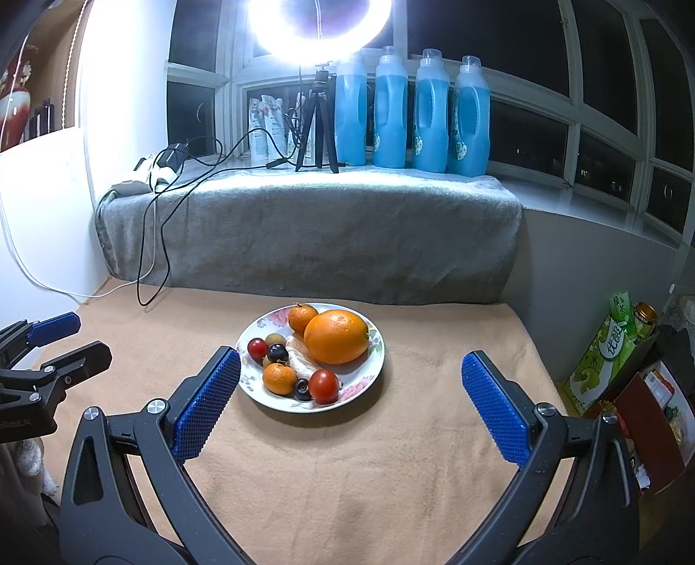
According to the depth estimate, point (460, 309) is 39.9cm from the camera.
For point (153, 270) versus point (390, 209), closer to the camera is point (390, 209).
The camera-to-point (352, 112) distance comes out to 50.6cm.
